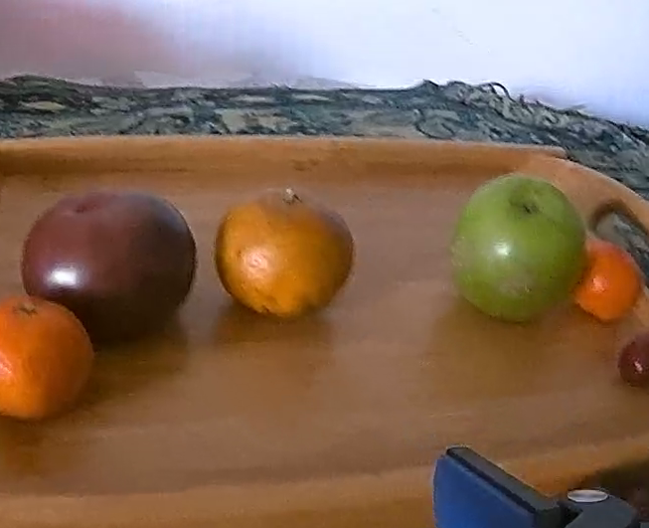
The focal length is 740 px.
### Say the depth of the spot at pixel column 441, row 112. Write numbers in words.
Sixty centimetres

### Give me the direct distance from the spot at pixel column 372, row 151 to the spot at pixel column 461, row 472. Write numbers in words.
Thirty-two centimetres

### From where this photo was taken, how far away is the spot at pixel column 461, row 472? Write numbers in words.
Thirteen centimetres

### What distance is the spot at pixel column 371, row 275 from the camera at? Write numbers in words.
Thirty-three centimetres

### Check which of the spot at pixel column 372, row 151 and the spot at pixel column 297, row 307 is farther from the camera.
The spot at pixel column 372, row 151

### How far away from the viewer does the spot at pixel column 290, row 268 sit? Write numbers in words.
Twenty-seven centimetres

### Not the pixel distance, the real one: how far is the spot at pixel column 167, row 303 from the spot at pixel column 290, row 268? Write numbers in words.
Five centimetres

